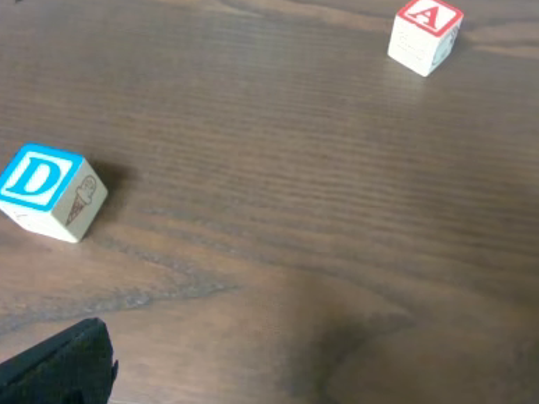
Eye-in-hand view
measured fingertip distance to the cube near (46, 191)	0.154 m.
